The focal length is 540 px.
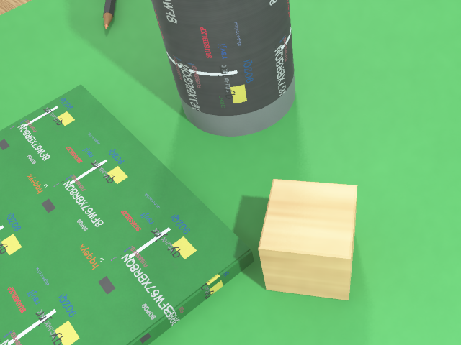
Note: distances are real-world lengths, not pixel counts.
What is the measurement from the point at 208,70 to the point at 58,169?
0.300ft

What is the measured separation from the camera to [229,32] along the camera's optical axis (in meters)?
0.230

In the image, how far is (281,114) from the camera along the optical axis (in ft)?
0.919

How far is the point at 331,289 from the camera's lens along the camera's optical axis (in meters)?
0.207

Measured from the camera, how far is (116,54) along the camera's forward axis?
0.341 metres

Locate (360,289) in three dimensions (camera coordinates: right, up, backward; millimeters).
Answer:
(52, -47, -214)

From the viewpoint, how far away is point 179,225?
9.29 inches

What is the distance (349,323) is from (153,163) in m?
0.119

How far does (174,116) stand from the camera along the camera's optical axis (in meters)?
0.295

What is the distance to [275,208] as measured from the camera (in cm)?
20.5

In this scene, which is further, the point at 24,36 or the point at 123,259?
the point at 24,36

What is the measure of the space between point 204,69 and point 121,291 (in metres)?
0.106

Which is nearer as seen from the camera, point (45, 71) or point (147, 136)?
point (147, 136)

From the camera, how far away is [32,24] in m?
0.379

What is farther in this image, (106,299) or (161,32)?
(161,32)

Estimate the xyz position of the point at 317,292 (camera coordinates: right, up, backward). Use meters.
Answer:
(0.034, -0.047, -0.211)

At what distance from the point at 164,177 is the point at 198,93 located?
0.146 ft
